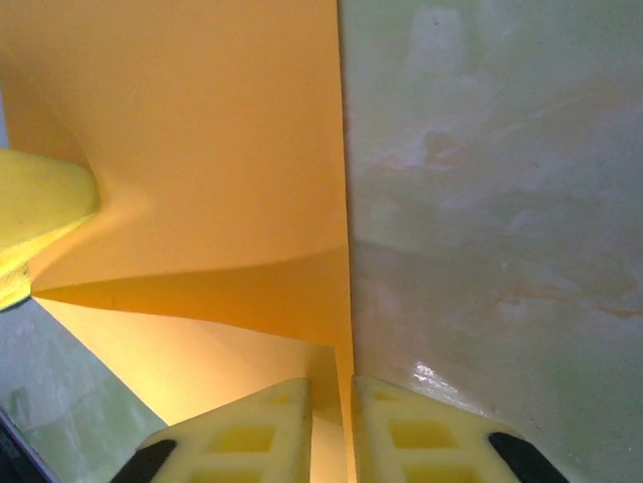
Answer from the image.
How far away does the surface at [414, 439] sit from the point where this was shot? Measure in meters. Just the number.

0.072

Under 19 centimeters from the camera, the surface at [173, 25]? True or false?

true

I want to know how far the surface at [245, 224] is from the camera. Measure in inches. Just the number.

5.0

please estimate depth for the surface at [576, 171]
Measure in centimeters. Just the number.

7.9

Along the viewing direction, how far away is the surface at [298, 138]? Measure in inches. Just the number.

4.5

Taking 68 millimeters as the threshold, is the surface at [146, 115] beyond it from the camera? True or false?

true

